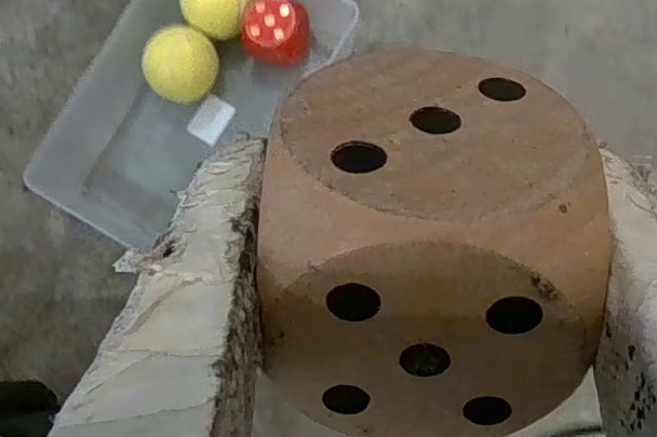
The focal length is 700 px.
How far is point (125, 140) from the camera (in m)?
0.658
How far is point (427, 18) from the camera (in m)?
0.661
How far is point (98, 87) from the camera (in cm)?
66.1
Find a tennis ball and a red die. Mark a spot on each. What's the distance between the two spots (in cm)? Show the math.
Tennis ball: at (180, 54), depth ~ 59.7 cm
Red die: at (277, 16), depth ~ 60.2 cm
Difference across the image ~ 8.8 cm
Depth difference = 60.2 - 59.7 = 0.5 cm
Distance = sqrt(difference across the image**2 + depth difference**2) = sqrt(8.8**2 + 0.5**2) = 8.8 cm
